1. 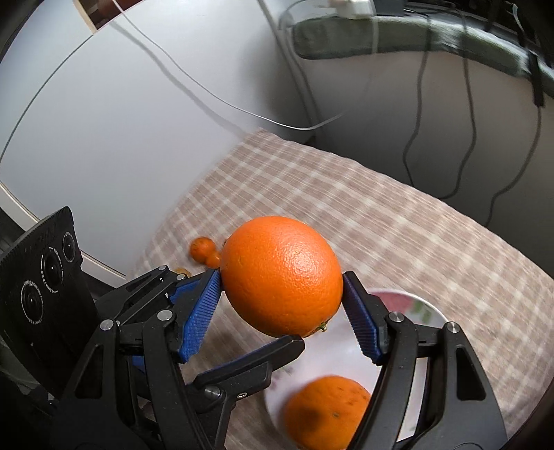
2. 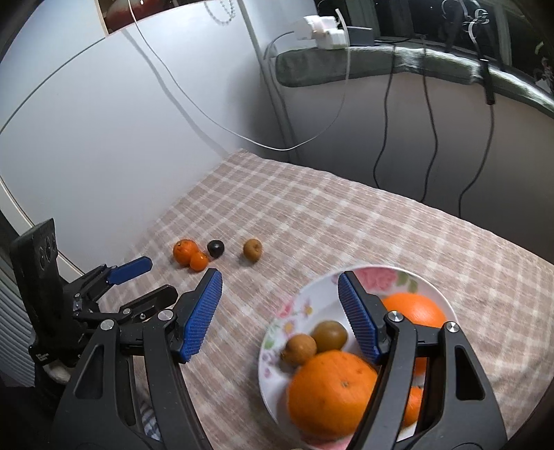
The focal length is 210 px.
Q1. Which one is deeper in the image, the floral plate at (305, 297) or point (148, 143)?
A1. Point (148, 143).

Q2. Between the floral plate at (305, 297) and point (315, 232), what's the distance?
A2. Approximately 108mm.

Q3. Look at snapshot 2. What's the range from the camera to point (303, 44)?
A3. Approximately 365mm.

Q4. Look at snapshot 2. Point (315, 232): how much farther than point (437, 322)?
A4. Approximately 172mm.

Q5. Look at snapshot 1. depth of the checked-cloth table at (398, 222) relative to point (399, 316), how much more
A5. Approximately 158mm.

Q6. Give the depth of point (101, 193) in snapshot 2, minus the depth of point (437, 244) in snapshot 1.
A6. 107mm.

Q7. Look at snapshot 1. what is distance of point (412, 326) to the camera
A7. Approximately 63mm.

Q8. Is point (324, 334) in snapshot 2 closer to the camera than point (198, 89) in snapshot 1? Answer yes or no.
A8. Yes.

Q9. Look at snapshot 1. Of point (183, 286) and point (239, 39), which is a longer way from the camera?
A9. Point (239, 39).

